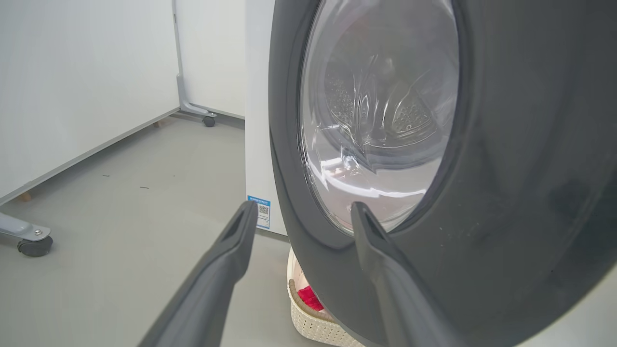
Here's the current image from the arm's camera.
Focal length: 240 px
Input: what depth is point (70, 320) at
Output: 14.2in
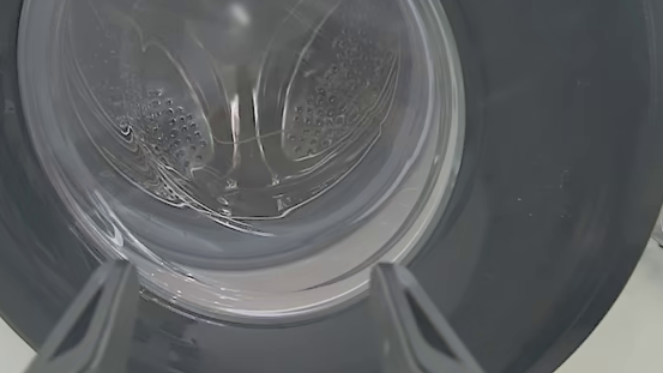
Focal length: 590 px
Input: what depth is point (507, 80) at
Output: 11.7in
